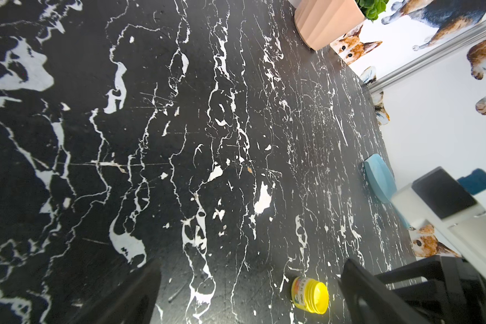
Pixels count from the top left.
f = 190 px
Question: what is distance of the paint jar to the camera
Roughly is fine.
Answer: The paint jar sits about 214 mm away.

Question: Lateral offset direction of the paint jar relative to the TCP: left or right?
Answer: Should be right.

